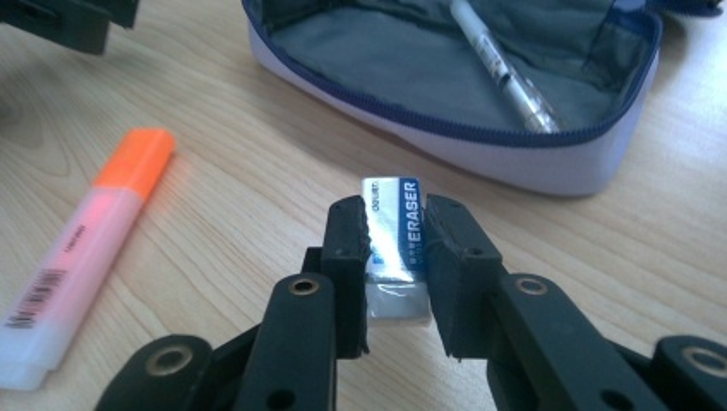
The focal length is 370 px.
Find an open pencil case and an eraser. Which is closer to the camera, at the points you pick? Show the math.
Open pencil case: at (480, 103), depth ≈ 19.4 cm
Eraser: at (395, 245), depth ≈ 9.2 cm
Compare the depths: 9.2 < 19.4
Closer to the camera: eraser
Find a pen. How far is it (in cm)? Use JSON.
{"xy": [501, 72], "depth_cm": 19.0}
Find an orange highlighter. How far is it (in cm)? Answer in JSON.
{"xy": [81, 249], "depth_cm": 14.8}
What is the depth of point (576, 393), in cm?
4.6
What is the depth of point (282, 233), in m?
0.163
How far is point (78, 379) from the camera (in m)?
0.132
